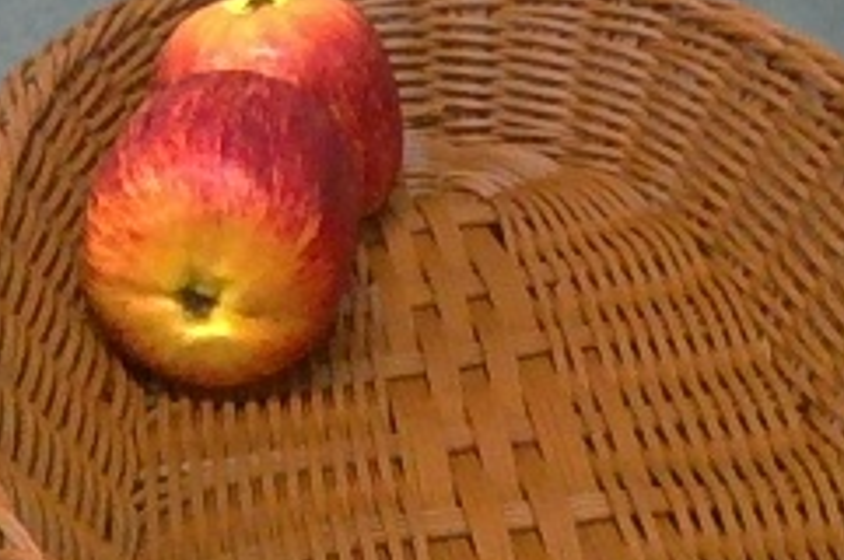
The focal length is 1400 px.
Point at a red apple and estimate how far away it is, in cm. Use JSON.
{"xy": [222, 194], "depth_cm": 31.1}
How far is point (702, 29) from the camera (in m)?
0.42
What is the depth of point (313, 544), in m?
0.30
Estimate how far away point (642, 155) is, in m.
0.43
